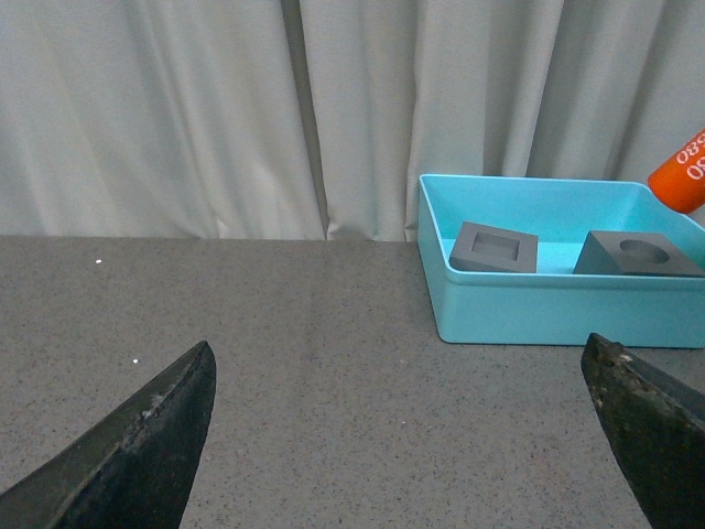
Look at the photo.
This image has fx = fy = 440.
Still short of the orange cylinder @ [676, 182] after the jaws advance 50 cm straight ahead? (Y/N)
N
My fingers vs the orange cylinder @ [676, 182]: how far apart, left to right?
right 24.2 cm
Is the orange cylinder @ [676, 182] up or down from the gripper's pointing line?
down
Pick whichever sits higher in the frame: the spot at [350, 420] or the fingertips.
the fingertips
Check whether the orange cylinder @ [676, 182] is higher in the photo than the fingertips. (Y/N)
Y
